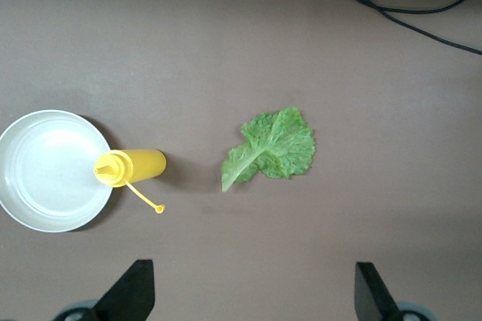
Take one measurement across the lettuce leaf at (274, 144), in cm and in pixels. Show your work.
True size ≈ 14.3 cm
Endpoints: (227, 155), (312, 137)
Size in pixels = √((312 − 227)² + (155 − 137)²) = 87 px
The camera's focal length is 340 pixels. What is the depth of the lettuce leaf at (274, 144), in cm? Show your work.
Distance = focal length × true size ÷ size in pixels = 340 × 14.3 ÷ 87 = 55.9 cm
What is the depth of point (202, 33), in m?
0.570
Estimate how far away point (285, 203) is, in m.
0.576
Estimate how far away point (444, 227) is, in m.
0.578
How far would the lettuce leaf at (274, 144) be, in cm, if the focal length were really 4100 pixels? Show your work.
Distance = focal length × true size ÷ size in pixels = 4100 × 14.3 ÷ 87 = 673.9 cm
